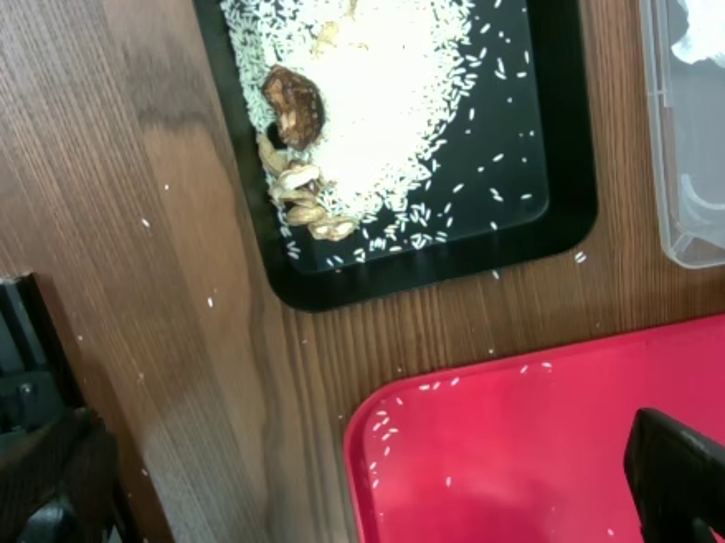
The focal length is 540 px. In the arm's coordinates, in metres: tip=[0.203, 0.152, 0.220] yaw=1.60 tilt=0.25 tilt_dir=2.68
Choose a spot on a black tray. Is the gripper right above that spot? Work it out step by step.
Black tray: pixel (544, 226)
Going straight down, the gripper lands at: (323, 213)
Error right in the image ≈ 0.138 m
Error up in the image ≈ -0.011 m
Image right, in the arm's axes = (cos(yaw), sin(yaw)) = (cos(1.60), sin(1.60)) = (-0.029, 1.000)
Image up, in the arm's axes = (-sin(yaw), cos(yaw)) = (-1.000, -0.029)
Move = error right × image right + error up × image up = 0.138 × (-0.029, 1.000) + (-0.011) × (-1.000, -0.029) = (0.007, 0.138) m
Goal = tip + move = (0.203, 0.152) + (0.007, 0.138) = (0.210, 0.290) m
Distance to move = √(0.007² + 0.138²) = 0.138 m
Lined up (within 0.02 m)? 0.138 ≥ 0.02, so no
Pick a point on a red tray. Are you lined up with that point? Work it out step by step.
Red tray: pixel (486, 444)
Going straight down, the gripper lands at: (323, 213)
Error right in the image ≈ 0.112 m
Error up in the image ≈ -0.169 m
Image right, in the arm's axes = (cos(yaw), sin(yaw)) = (cos(1.60), sin(1.60)) = (-0.029, 1.000)
Image up, in the arm's axes = (-sin(yaw), cos(yaw)) = (-1.000, -0.029)
Move = error right × image right + error up × image up = 0.112 × (-0.029, 1.000) + (-0.169) × (-1.000, -0.029) = (0.166, 0.117) m
Goal = tip + move = (0.203, 0.152) + (0.166, 0.117) = (0.369, 0.269) m
Distance to move = √(0.166² + 0.117²) = 0.203 m
Lined up (within 0.02 m)? 0.203 ≥ 0.02, so no
